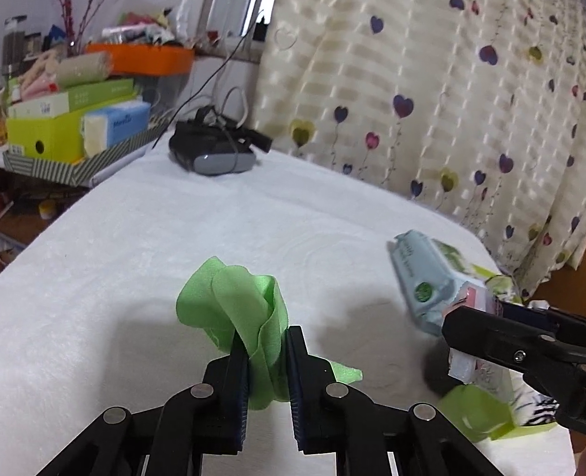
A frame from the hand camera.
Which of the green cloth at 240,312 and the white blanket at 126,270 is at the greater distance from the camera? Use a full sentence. Of the two, the green cloth at 240,312 and the white blanket at 126,270, the farther is the white blanket.
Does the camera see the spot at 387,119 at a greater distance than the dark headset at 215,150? Yes
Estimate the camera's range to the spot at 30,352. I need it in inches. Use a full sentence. The spot at 30,352 has a depth from the camera of 5.3 inches.
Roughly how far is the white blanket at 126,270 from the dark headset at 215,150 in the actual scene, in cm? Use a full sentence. The direct distance between the white blanket at 126,270 and the dark headset at 215,150 works out to 24.7 centimetres.
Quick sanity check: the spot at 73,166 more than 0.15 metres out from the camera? Yes
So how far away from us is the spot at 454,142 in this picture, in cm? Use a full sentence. The camera sees the spot at 454,142 at a depth of 71.1 centimetres.
